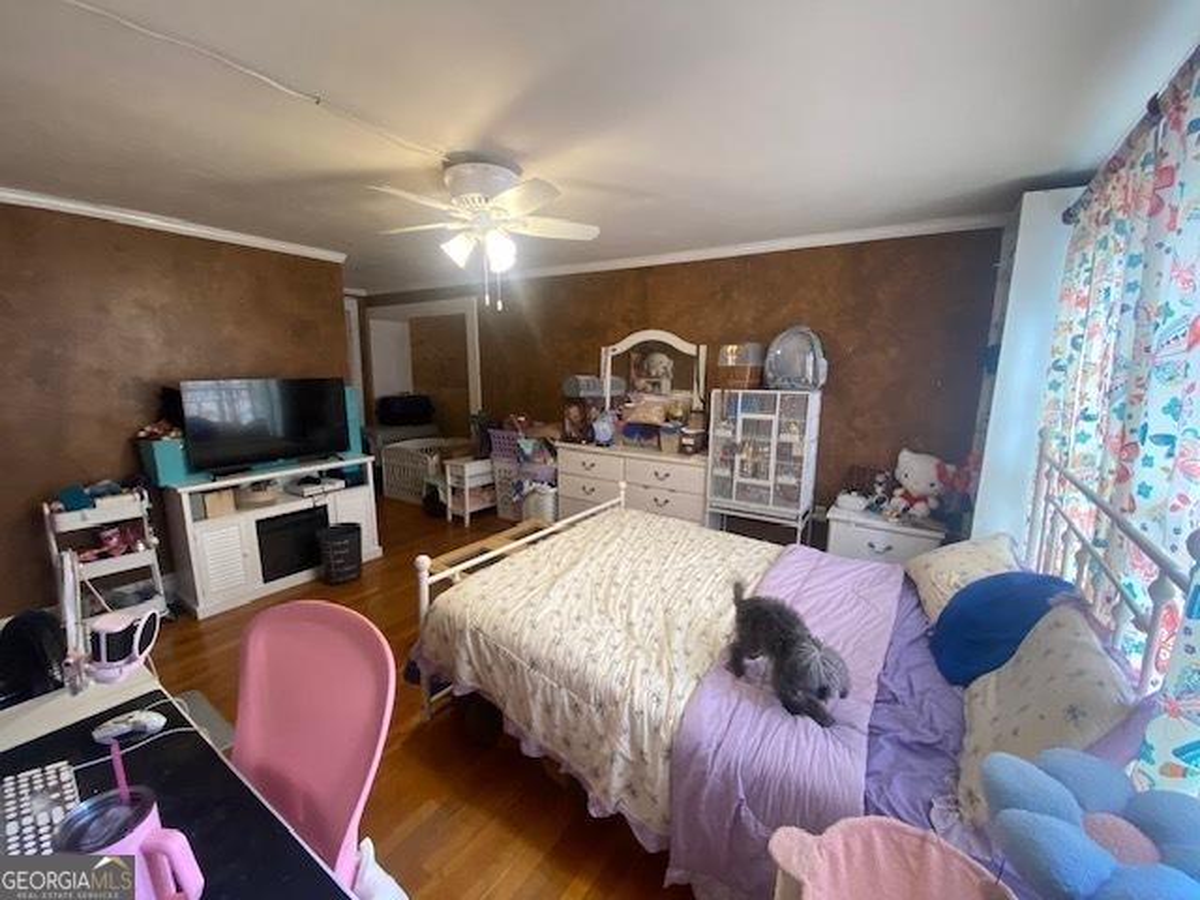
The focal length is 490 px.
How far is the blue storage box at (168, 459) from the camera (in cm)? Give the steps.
Edge pixels: (144, 476), (199, 476)
Actual size ≈ 31.0 cm
Size in the image = 199 - 144 = 55 px
Depth = focal length * actual size / size in the image = 490 * 31.0 / 55 = 276.2 cm
